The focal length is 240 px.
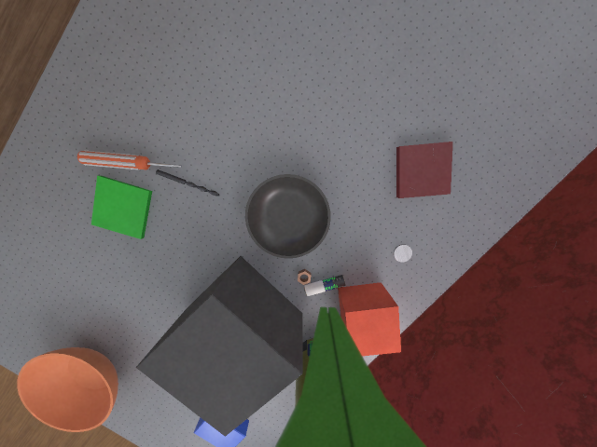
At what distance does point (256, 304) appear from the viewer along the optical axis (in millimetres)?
244

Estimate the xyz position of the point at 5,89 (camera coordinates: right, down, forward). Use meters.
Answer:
(-0.474, -0.216, 0.380)

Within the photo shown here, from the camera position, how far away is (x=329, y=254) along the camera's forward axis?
29.5 cm

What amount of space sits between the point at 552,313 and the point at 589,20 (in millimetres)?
501

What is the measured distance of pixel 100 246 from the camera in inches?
11.71

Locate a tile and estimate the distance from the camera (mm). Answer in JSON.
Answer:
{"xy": [423, 169], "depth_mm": 263}

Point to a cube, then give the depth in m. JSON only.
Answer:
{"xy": [370, 318], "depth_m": 0.250}

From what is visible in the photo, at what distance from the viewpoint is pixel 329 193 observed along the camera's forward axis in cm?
27.9

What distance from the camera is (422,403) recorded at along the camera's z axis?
0.562 m

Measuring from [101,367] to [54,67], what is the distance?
13.89 inches

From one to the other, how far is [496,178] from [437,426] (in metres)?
0.548

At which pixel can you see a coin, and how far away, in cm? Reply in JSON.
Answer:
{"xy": [402, 252], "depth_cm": 29.1}

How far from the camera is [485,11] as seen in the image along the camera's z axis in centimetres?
23.8

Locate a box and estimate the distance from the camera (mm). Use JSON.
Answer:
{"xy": [229, 349], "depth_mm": 212}

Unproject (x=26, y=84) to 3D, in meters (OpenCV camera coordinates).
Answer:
(-0.461, -0.236, 0.399)

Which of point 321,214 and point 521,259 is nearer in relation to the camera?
point 321,214

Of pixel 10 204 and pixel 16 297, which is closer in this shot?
pixel 10 204

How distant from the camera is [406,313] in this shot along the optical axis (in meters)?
0.310

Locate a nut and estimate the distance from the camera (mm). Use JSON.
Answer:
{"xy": [304, 273], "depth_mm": 291}

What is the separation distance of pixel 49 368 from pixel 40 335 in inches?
1.83

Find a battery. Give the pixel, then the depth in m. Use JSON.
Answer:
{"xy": [325, 285], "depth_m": 0.289}

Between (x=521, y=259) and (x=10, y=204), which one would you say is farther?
(x=521, y=259)

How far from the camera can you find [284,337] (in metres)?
0.238
